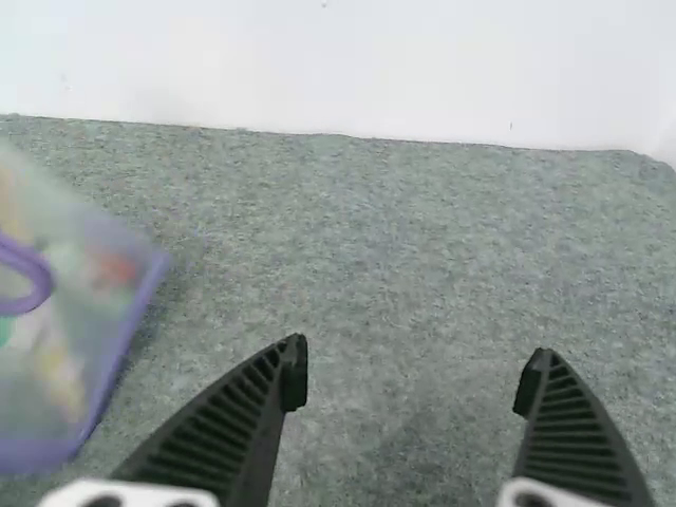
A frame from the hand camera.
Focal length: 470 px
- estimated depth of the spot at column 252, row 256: 374 mm
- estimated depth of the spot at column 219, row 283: 349 mm
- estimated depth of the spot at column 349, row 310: 348 mm
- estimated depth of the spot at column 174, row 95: 480 mm
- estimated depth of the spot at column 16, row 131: 447 mm
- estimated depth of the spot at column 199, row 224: 391 mm
